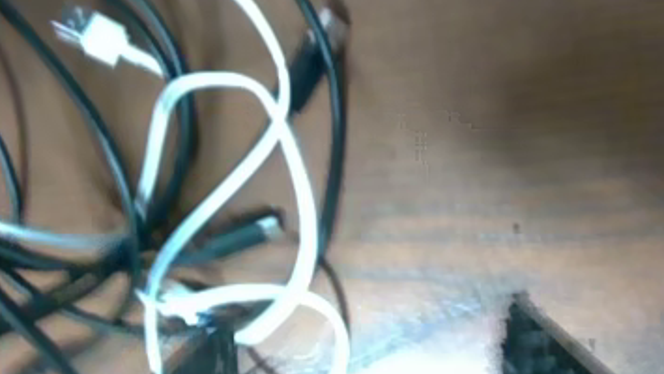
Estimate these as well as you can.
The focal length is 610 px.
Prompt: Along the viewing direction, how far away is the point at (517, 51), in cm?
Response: 21.6 cm

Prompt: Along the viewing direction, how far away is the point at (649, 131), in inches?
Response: 7.9 in

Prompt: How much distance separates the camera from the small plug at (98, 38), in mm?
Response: 259 mm

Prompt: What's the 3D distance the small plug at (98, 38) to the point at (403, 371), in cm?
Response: 18.4 cm

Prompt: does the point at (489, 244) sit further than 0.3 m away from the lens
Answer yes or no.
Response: no

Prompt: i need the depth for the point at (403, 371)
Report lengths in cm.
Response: 22.1 cm

